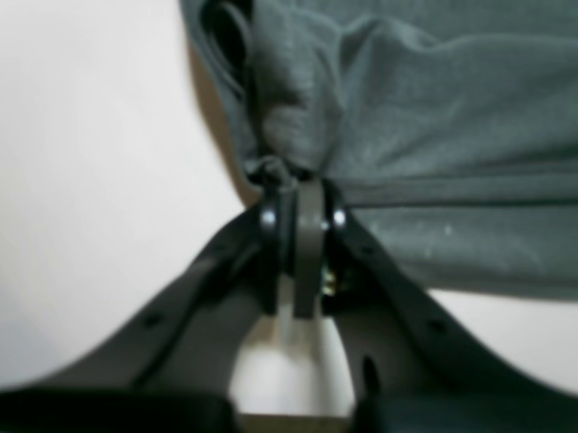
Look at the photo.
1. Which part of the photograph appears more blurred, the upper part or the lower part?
The lower part.
2. Determine the distance from the spot at pixel [113, 199] to the point at [475, 151]. No need to be exact.
132 millimeters
3. What's the z-distance of the spot at pixel [211, 113] from the camera? No need to be exact.
117 millimeters
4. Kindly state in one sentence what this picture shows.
The picture shows a dark gripper at the edge of a folded grey-green cloth on a whitish surface.
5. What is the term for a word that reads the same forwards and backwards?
Such a word is called a palindrome.
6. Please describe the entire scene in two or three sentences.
A dark grey-green piece of fabric lies folded and bunched on a pale, plain surface. The dark jaws of a gripper reach in from the bottom of the view and meet at the edge of the fabric. A narrow brownish strip is visible along the bottom edge of the image.
7. What is the depth value of the point at [475, 151]? No need to be exact.
116 millimeters
8. From the spot at pixel [96, 94], how far is the spot at pixel [77, 289]? No need to be exact.
71 millimeters
